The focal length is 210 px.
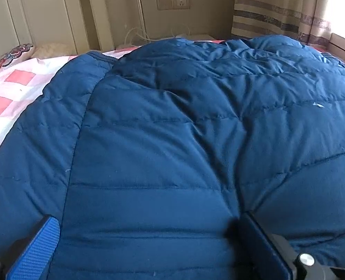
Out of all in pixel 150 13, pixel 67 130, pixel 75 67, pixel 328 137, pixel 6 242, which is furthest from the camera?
pixel 150 13

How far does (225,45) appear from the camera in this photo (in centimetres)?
26.2

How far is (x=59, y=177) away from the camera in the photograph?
4.69 inches

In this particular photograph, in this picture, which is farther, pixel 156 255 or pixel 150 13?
pixel 150 13

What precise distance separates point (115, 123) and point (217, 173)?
7.7 cm

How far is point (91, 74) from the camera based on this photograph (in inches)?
8.92

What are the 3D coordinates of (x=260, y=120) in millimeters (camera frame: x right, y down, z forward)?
(61, -14, 141)

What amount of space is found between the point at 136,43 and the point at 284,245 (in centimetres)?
113.3

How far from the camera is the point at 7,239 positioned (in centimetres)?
8.5

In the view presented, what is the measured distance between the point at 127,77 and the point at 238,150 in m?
0.132

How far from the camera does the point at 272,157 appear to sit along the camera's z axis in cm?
12.3

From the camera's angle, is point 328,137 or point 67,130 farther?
point 67,130

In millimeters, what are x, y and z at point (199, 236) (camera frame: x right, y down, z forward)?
(14, 48, 100)

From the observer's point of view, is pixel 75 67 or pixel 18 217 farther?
pixel 75 67

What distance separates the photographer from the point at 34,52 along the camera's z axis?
0.849 m

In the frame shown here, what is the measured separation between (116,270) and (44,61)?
1.634ft

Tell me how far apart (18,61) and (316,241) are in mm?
1062

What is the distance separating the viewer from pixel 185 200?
0.366 feet

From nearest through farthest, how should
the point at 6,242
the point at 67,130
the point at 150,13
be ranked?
1. the point at 6,242
2. the point at 67,130
3. the point at 150,13

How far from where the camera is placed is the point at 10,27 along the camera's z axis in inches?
32.93

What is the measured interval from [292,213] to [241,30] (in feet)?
3.169

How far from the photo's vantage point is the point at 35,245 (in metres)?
0.072

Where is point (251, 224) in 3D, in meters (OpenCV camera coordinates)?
(0.040, 0.041, 0.096)
